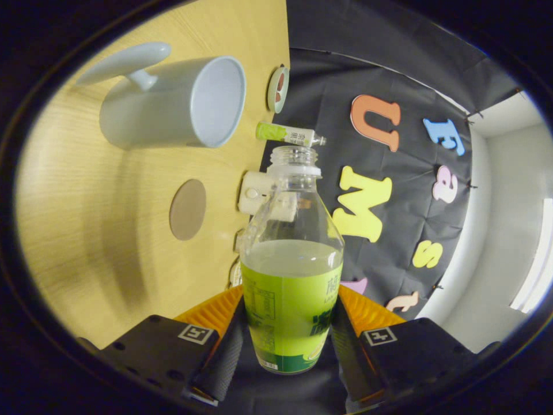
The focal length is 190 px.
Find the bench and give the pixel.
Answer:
(92, 230)

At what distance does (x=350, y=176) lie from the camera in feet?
2.540

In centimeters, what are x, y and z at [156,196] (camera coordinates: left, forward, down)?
(16.3, 21.2, -1.7)

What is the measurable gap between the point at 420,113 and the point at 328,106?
59.0 cm

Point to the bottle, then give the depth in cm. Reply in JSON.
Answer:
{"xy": [292, 288], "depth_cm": 8.4}

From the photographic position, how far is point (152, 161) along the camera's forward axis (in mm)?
185

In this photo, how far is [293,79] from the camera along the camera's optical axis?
2.184 feet

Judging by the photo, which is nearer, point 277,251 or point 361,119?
point 277,251

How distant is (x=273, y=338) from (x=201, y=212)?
0.320m

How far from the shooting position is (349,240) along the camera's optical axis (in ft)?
2.716

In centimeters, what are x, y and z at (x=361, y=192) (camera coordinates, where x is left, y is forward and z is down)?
(-38.9, 78.9, -8.0)

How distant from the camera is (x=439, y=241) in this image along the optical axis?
829 mm

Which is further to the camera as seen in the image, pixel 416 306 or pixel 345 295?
pixel 416 306

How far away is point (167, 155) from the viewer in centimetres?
21.2

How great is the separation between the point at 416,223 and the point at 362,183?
445 mm

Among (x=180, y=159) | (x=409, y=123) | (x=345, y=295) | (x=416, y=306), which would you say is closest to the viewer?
(x=345, y=295)

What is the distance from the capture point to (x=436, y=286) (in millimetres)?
897

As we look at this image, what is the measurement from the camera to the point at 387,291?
887mm

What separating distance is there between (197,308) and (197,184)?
0.272m

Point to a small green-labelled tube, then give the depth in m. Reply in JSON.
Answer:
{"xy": [288, 134], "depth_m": 0.497}
